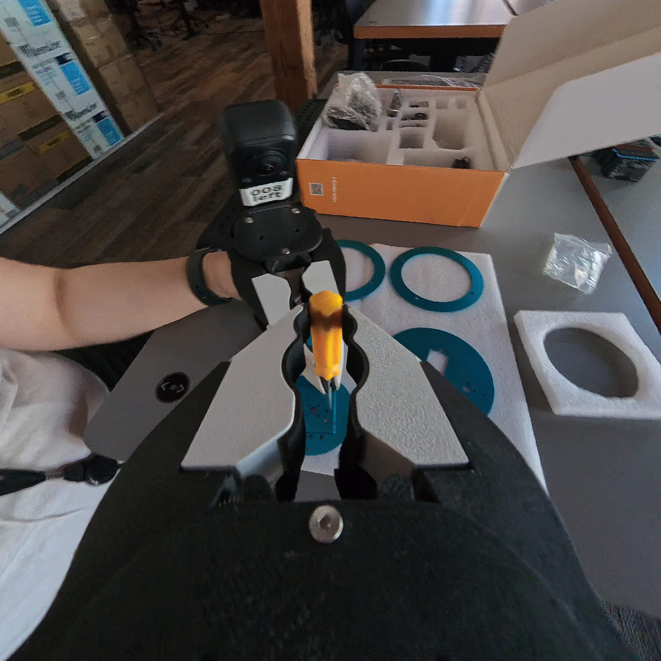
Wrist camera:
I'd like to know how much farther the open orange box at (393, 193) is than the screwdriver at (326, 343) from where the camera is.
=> 264 mm
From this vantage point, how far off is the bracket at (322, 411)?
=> 269 mm
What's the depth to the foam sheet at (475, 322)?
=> 328 mm
